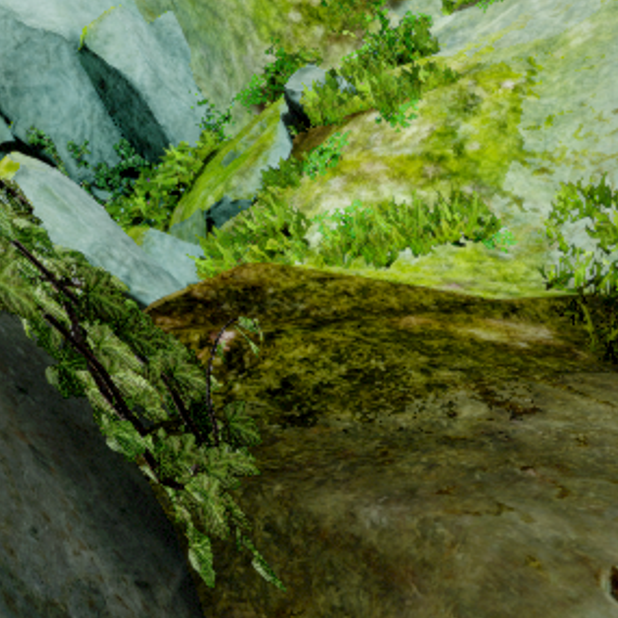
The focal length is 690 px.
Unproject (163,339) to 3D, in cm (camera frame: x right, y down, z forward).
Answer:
(-54, 10, 261)

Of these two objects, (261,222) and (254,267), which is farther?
(261,222)

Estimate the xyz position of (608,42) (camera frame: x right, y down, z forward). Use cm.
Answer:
(318, -286, 712)

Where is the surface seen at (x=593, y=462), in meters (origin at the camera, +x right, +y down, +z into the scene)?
(0.97, 0.51, 2.50)

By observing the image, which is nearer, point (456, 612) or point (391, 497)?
point (456, 612)

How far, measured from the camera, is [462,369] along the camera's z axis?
319 centimetres

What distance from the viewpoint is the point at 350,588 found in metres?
1.97

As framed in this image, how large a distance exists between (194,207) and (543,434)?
729 cm

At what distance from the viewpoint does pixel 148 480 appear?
2241 mm

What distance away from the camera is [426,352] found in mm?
3355

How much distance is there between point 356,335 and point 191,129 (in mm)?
9522

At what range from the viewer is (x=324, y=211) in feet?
22.6

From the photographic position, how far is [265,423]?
8.53ft

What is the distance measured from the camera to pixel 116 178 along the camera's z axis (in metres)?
12.6

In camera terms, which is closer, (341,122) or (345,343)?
(345,343)

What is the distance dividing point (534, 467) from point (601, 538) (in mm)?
367

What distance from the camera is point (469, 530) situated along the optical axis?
6.51ft

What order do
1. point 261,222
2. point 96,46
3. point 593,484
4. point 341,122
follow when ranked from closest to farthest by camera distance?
1. point 593,484
2. point 261,222
3. point 341,122
4. point 96,46

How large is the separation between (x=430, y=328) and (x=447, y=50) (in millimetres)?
6341

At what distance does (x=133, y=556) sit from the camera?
1747 mm

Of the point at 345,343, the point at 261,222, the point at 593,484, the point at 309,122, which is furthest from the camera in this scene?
the point at 309,122

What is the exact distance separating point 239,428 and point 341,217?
4.70 metres

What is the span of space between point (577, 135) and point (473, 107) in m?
1.21
